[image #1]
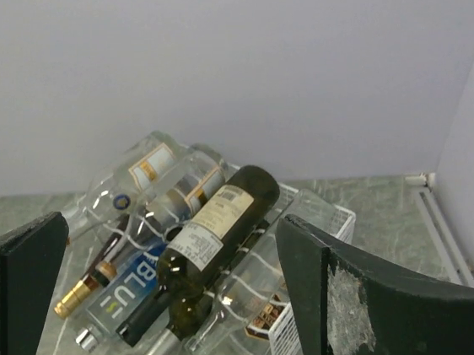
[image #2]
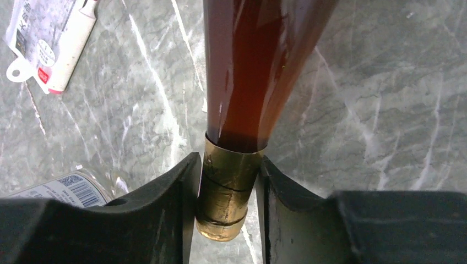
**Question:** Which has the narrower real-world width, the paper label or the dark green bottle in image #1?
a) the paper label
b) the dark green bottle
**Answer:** a

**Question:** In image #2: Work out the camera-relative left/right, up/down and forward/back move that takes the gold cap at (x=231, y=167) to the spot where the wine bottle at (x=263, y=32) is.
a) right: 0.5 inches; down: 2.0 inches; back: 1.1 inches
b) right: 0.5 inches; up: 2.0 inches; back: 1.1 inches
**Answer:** b

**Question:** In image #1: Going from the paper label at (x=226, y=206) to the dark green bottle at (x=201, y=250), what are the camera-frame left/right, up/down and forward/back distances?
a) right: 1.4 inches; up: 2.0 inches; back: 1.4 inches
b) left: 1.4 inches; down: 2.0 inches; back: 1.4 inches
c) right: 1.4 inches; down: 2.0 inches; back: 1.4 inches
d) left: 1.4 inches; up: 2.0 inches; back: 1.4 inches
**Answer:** b

